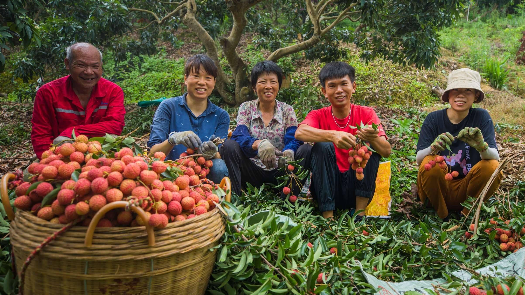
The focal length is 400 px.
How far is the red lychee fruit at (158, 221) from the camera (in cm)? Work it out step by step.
Endpoints: (148, 221), (168, 221)
True size ≈ 6.1 cm
Apparent size = 168 - 148 = 20 px
Depth = focal length × true size / apparent size = 400 × 6.1 / 20 = 122.0 cm
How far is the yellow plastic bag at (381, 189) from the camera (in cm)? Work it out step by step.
Endpoints: (384, 161), (377, 216)
True size ≈ 38.9 cm
Apparent size = √((384 - 377)² + (216 - 161)²) = 55 px
Depth = focal length × true size / apparent size = 400 × 38.9 / 55 = 282.9 cm
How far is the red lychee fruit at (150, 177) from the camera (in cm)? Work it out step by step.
Endpoints: (139, 177), (158, 177)
True size ≈ 6.3 cm
Apparent size = 158 - 139 = 19 px
Depth = focal length × true size / apparent size = 400 × 6.3 / 19 = 132.6 cm
